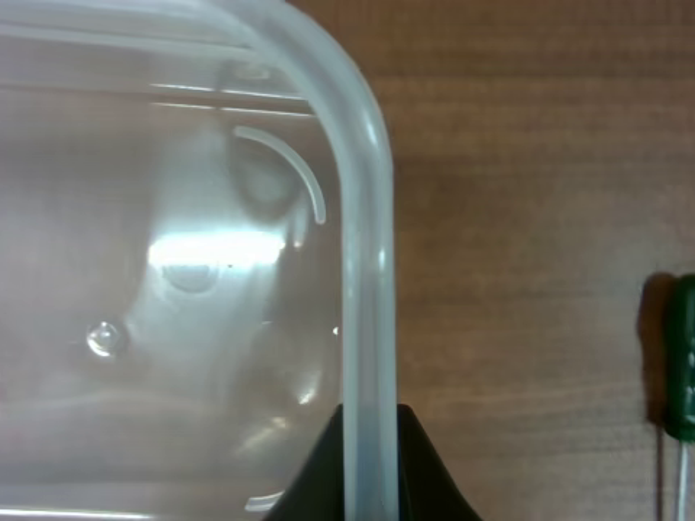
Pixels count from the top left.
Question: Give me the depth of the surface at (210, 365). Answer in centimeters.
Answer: 20.0 cm.

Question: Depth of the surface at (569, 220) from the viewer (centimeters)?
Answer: 20.7 cm.

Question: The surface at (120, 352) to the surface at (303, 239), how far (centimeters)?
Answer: 8.8 cm.

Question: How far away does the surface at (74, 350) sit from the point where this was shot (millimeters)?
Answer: 199 mm.

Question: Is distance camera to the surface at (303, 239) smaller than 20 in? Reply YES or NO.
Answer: YES.

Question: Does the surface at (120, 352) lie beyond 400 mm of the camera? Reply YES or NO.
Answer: NO.

